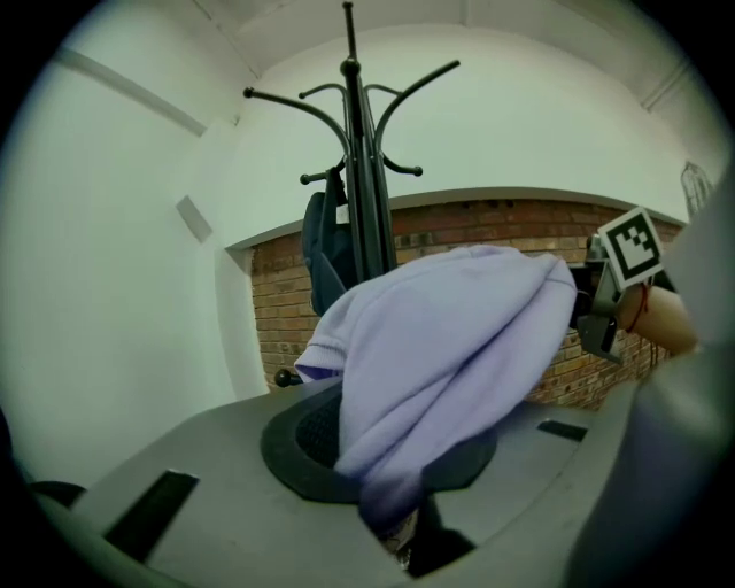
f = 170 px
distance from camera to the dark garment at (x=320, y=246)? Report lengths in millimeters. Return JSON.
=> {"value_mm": 199}
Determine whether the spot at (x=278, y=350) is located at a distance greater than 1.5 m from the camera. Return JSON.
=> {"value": false}
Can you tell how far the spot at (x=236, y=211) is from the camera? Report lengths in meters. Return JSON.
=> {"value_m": 0.64}
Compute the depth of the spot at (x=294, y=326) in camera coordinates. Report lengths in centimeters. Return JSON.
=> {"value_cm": 74}
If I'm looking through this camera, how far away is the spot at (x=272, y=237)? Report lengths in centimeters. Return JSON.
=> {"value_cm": 68}
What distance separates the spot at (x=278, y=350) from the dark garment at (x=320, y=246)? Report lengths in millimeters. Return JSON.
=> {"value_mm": 767}
